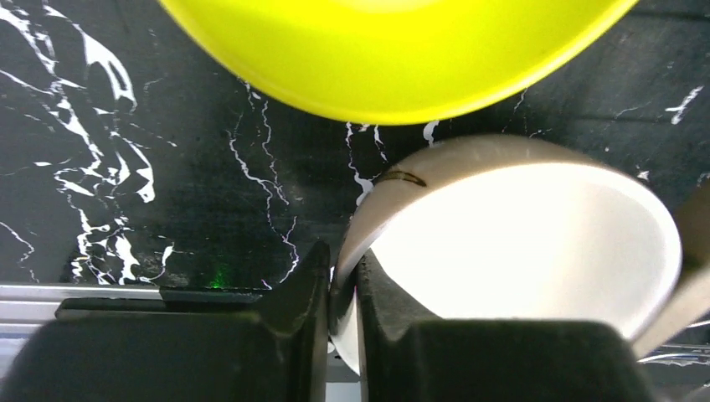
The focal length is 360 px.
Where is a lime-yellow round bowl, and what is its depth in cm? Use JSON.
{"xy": [385, 62], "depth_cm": 9.8}
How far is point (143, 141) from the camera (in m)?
0.16
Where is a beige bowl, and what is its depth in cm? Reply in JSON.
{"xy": [513, 232], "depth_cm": 16.2}
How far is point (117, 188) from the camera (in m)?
0.17
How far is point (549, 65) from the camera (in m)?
0.08
